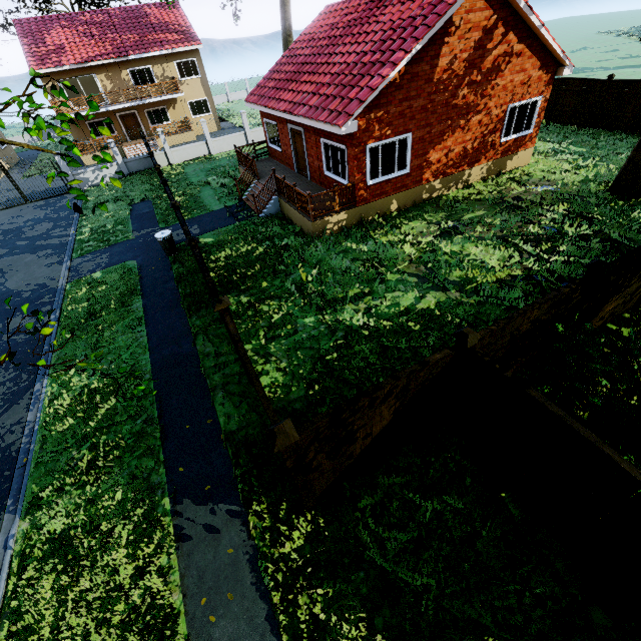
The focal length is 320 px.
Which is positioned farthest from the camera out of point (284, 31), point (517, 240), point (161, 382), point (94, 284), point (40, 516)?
point (284, 31)

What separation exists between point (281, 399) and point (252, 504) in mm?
2201

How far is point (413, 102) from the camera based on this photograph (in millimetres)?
11312

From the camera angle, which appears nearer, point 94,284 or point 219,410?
point 219,410

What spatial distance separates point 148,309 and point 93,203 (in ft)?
47.9

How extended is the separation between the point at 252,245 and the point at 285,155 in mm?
7427

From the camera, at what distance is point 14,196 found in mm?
23656

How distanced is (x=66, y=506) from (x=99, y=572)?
1716mm

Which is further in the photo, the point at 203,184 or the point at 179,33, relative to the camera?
the point at 179,33

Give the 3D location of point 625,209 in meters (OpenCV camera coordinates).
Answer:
(10.86, -3.94, 11.41)

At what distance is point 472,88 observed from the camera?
12.1 m

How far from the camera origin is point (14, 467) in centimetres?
711

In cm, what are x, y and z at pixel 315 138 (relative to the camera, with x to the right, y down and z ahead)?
(-19, -761, 1342)

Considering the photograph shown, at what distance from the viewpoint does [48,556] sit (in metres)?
5.59

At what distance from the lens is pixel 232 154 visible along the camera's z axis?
79.2ft

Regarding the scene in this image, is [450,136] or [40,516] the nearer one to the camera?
[40,516]

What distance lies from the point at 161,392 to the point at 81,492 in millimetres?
2429

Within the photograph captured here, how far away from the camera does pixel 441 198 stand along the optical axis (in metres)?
14.0

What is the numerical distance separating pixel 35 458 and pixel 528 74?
20442 millimetres

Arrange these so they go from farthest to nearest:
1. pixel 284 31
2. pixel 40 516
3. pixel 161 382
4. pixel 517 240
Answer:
1. pixel 284 31
2. pixel 517 240
3. pixel 161 382
4. pixel 40 516

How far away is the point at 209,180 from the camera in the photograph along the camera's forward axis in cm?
2025

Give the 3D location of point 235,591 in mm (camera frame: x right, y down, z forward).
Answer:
(-1296, 4147, 4906)

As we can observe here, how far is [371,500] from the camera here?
17.6 ft
